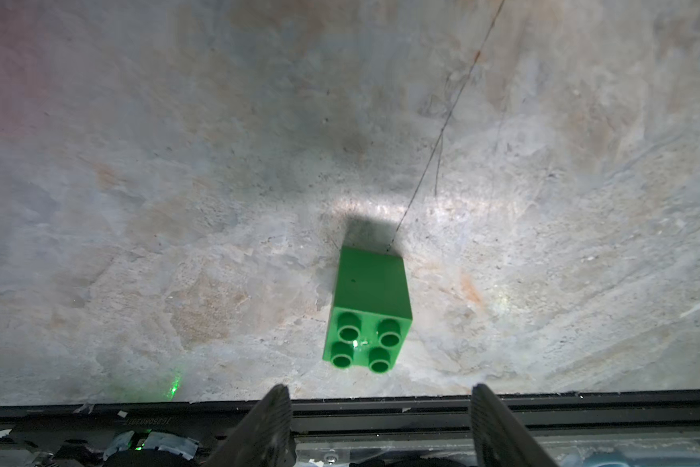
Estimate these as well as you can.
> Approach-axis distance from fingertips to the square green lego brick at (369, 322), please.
It's 0.8 in.
